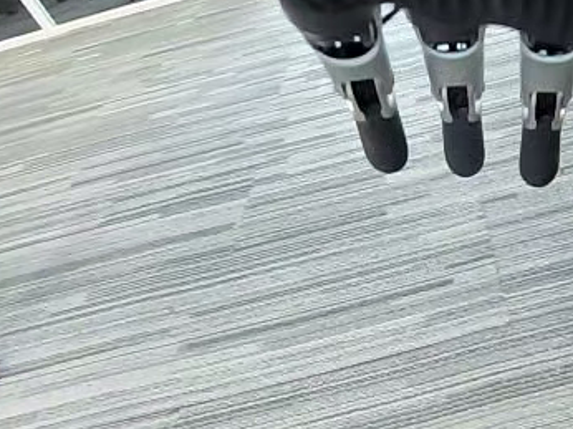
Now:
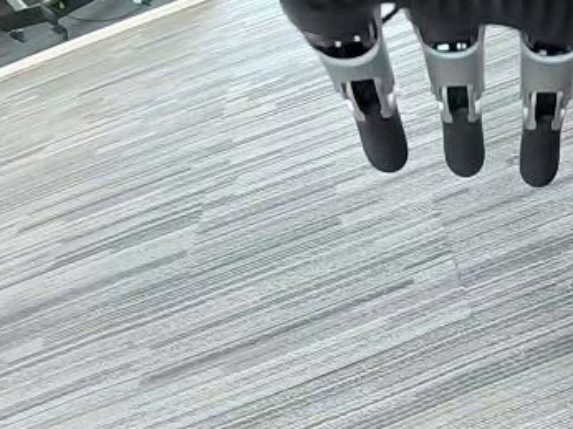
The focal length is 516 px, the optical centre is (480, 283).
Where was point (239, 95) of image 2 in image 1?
[297, 74]
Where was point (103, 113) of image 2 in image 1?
[163, 78]
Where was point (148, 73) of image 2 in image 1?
[209, 43]
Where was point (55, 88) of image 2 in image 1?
[118, 48]
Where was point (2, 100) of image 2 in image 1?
[66, 54]
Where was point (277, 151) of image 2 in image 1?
[329, 135]
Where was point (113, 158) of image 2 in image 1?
[169, 123]
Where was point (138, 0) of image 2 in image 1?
out of view
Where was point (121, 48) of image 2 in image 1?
[185, 16]
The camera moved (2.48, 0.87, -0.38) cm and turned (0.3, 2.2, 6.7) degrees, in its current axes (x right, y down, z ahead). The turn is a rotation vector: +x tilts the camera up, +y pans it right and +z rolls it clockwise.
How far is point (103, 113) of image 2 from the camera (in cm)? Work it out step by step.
Match in image 1: (163, 78)
Lens distortion: small
Without the rotation = (163, 78) rotated by (-0.3, -2.2, -6.7) degrees = (113, 116)
Parallax in x = 113 - 103 = 10 px
Pixels from centre = 113 - 480 = -367 px
Depth = (focal length * move right - pixels from centre * move ahead) / parallax = (516 * 2.48 - (-367) * (-0.38)) / 10 = (1279.68 - 139.46) / 10 = 1140.22 / 10 = 114.0 cm
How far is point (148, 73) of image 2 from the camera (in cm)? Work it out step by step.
Match in image 1: (209, 43)
Lens distortion: small
Without the rotation = (209, 43) rotated by (-0.3, -2.2, -6.7) degrees = (157, 76)
Parallax in x = 157 - 148 = 9 px, too small to triangulate
Estimated depth ~ 124.4 cm
